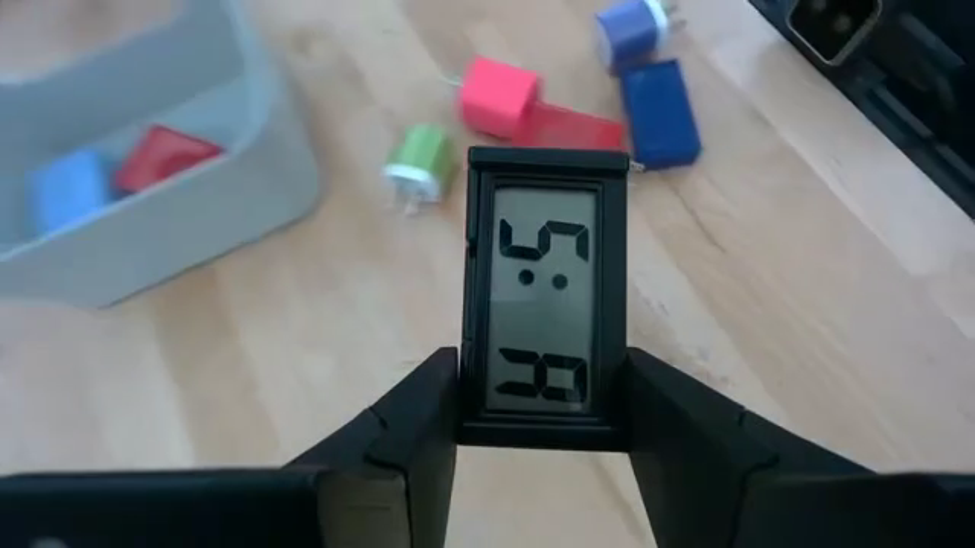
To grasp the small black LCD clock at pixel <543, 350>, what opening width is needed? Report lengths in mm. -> 33 mm.
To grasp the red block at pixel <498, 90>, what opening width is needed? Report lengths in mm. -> 39 mm.
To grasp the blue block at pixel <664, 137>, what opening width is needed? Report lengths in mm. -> 34 mm.
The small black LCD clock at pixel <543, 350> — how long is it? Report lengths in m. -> 0.059 m.
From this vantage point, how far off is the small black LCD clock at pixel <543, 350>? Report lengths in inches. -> 3.9 in.
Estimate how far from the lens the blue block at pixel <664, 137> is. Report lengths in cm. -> 26.8 cm.
